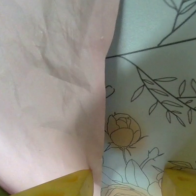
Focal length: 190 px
With depth held fixed, what translation aligns the gripper with the pink paper at <30, 75>? Answer: Left 4 cm, then up 5 cm
Where along the depth axis is the pink paper at <30, 75>, counting from the camera? Answer: About 8 cm
